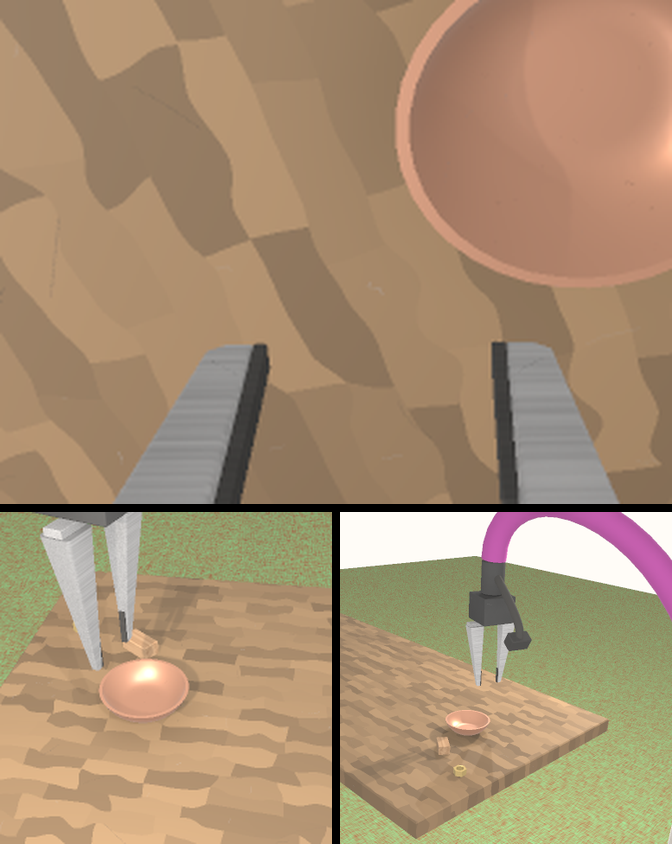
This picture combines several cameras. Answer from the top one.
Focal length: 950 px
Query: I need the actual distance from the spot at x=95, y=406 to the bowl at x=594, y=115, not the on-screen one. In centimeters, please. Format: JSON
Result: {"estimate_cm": 17.2}
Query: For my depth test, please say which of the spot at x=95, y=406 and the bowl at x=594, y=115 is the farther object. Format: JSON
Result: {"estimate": "spot at x=95, y=406"}
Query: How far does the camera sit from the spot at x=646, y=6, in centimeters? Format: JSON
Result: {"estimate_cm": 19.6}
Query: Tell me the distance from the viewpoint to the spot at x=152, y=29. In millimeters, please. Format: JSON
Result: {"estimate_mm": 220}
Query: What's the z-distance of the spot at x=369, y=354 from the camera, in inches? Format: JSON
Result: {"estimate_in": 10.8}
